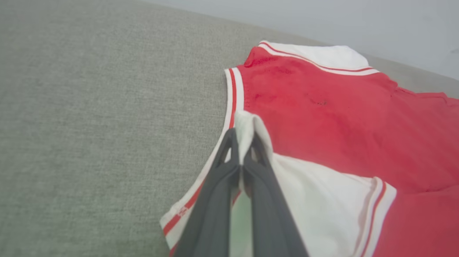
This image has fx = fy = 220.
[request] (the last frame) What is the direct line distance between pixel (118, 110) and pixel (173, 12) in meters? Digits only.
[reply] 0.199
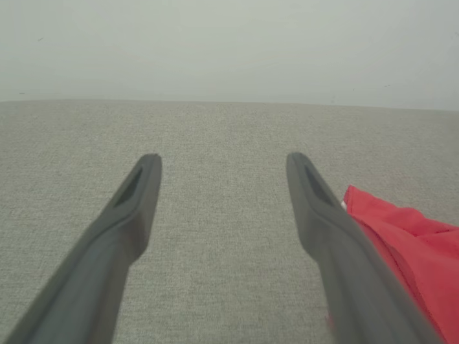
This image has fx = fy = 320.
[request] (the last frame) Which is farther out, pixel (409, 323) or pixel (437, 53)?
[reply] pixel (437, 53)
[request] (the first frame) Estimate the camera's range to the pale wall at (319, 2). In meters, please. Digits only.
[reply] 0.458
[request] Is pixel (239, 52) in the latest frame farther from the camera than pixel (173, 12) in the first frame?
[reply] yes
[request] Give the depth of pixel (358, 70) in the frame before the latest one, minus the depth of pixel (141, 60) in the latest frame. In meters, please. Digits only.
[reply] -0.336
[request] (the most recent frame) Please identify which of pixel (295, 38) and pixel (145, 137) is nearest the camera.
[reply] pixel (145, 137)
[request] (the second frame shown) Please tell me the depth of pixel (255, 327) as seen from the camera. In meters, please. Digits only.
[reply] 0.209
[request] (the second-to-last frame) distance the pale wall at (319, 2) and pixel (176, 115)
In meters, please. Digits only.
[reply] 0.466
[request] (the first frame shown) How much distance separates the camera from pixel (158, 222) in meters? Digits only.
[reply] 0.128
